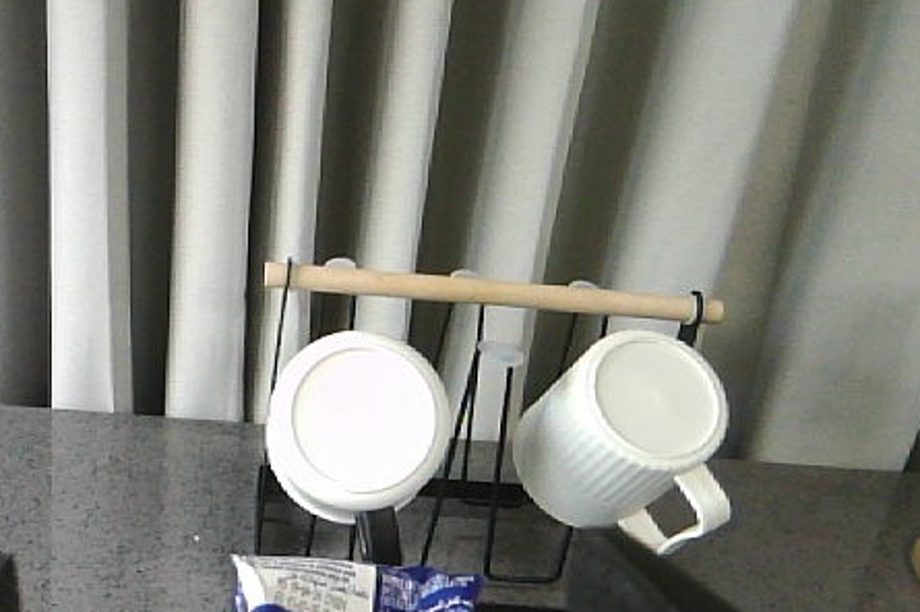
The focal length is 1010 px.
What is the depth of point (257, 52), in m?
0.638
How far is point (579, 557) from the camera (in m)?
0.109
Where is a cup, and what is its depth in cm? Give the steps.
Location: (631, 424)
Edge pixels: (563, 374), (717, 528)
Size in the image = √((717 − 563)² + (528 − 374)²) = 218 px
Physical size ≈ 10.1 cm
Distance = focal length × physical size ÷ size in the image = 1010 × 10.1 ÷ 218 = 46.8 cm
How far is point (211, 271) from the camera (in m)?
0.681
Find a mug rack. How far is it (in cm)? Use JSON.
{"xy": [373, 538], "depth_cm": 48.9}
